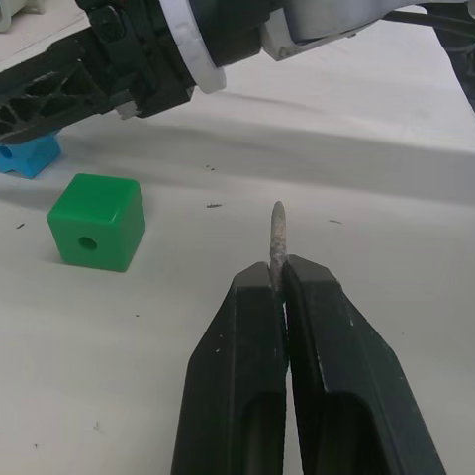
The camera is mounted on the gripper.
Prompt: How wide must the gripper open to fit around the dark green block in meters? Answer in JSON.
Response: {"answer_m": 0.042}

Prompt: Estimate how far from the lens the dark green block is. Give it in meters. Answer in JSON.
Response: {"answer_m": 0.150}

